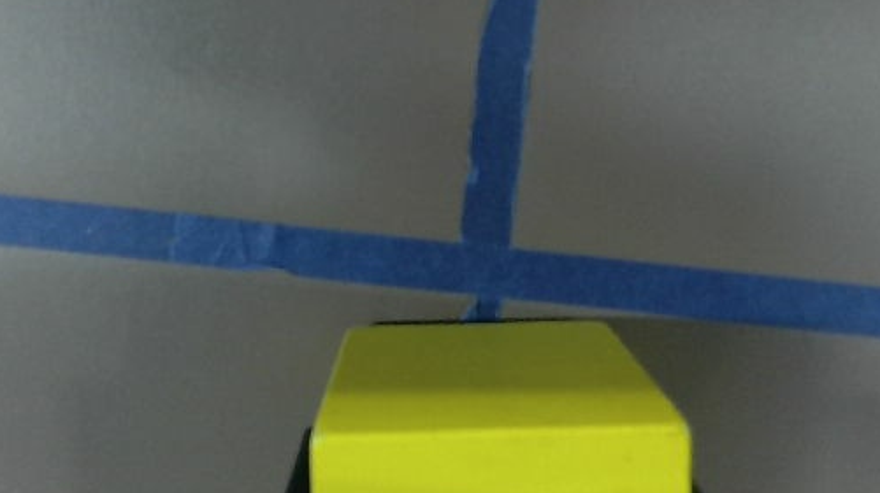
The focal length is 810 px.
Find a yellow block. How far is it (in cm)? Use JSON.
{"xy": [503, 458], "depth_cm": 10.5}
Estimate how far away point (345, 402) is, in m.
0.114
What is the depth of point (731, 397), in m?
0.161
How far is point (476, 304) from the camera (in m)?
0.161
